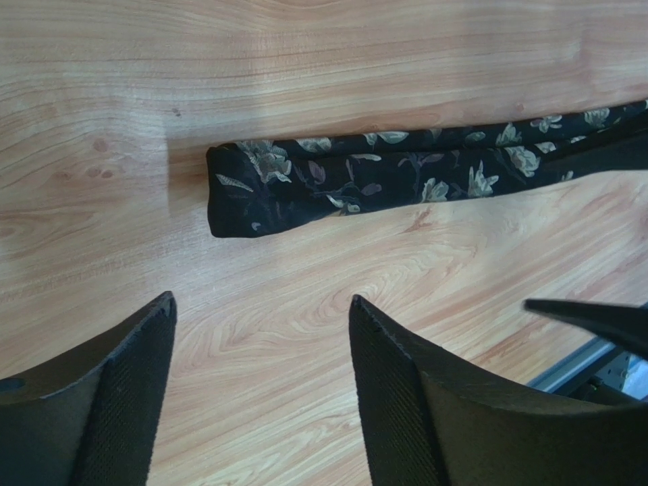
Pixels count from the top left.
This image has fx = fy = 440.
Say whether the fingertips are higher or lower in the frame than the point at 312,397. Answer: higher
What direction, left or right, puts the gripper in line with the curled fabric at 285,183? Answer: right
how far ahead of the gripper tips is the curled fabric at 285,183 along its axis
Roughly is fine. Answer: 7 centimetres
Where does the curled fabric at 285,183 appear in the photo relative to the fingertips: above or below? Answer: above
